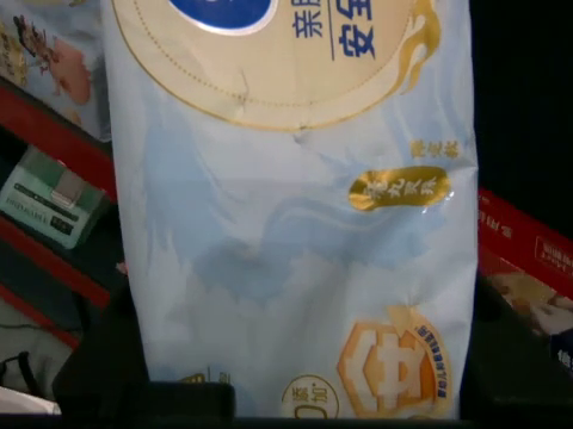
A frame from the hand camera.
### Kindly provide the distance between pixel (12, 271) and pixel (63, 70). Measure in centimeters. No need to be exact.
I get 91 centimeters.

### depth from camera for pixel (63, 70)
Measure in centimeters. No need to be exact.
Pixel (63, 70) sits about 32 centimeters away.

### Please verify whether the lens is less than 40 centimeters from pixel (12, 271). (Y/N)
N

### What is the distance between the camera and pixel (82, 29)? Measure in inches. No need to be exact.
It's roughly 12 inches from the lens.

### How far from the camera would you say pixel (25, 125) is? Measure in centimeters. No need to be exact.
Estimated at 39 centimeters.

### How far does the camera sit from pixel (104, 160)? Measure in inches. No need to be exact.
About 15 inches from the camera.

